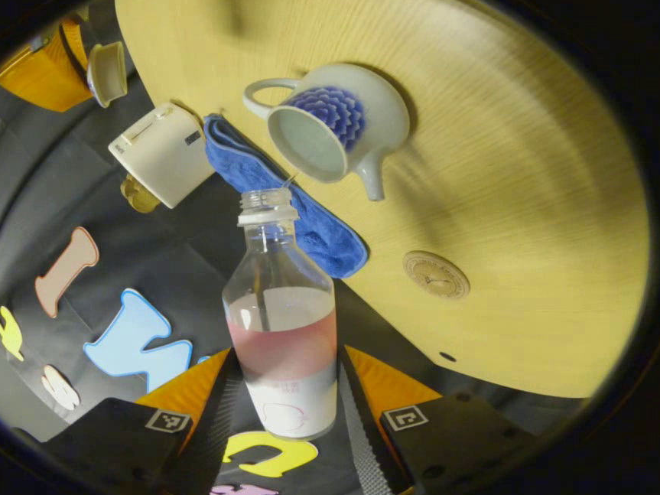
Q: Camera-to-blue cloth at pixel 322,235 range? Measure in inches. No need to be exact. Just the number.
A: 16
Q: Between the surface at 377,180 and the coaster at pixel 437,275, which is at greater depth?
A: coaster at pixel 437,275
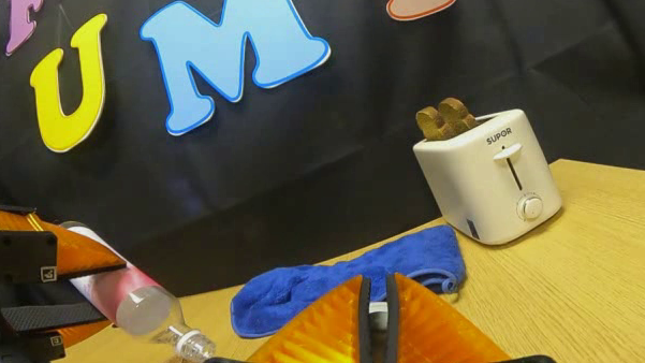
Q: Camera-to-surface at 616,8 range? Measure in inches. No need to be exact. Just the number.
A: 14
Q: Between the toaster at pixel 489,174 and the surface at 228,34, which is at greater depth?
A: surface at 228,34
